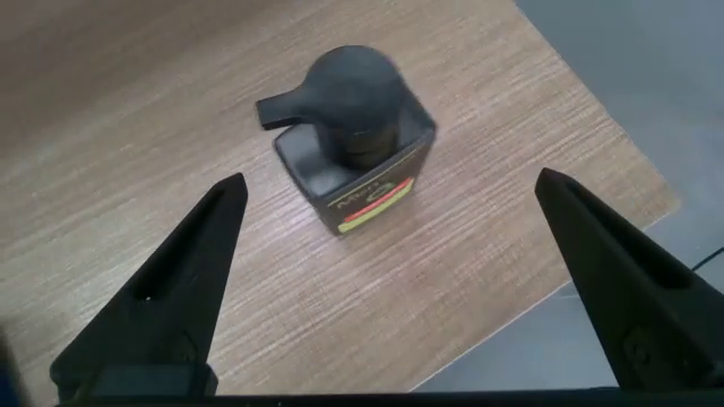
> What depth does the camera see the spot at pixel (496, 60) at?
0.276 meters
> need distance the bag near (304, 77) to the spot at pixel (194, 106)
I can't tell, because I don't see any bag.
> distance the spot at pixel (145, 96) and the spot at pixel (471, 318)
0.275 meters
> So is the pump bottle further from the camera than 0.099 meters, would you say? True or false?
true
